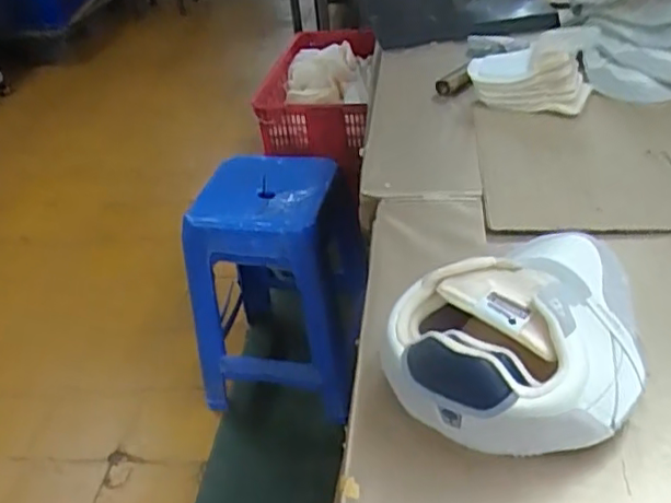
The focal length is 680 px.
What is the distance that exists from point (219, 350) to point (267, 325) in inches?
9.47

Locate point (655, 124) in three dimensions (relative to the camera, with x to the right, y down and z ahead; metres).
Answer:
(0.381, -0.152, 0.798)

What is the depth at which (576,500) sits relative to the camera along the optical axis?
43.0 centimetres

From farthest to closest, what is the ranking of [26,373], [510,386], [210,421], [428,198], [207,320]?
[26,373] > [210,421] > [207,320] > [428,198] > [510,386]

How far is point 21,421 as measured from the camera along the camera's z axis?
1.86m

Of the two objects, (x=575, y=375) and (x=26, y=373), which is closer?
(x=575, y=375)

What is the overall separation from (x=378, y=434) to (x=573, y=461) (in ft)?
0.44

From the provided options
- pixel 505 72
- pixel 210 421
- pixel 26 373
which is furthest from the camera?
pixel 26 373

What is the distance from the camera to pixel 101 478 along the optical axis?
1356 millimetres

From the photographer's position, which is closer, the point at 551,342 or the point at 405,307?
the point at 551,342

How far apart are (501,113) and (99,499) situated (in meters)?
1.03

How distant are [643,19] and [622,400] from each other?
682 millimetres

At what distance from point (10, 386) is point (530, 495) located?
182.0cm

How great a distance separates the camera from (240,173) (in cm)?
131.0

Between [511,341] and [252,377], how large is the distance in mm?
1021

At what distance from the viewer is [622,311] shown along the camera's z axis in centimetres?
54.6

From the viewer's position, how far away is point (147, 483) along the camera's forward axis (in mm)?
1323

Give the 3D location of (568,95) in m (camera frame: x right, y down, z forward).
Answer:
(0.289, -0.193, 0.835)

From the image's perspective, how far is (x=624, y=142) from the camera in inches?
29.98

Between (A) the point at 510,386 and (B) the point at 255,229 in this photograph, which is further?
(B) the point at 255,229

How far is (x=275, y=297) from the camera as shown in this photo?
158.6cm

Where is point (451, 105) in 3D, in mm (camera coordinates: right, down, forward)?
(156, -197, 912)

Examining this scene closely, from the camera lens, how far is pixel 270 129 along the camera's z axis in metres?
1.88
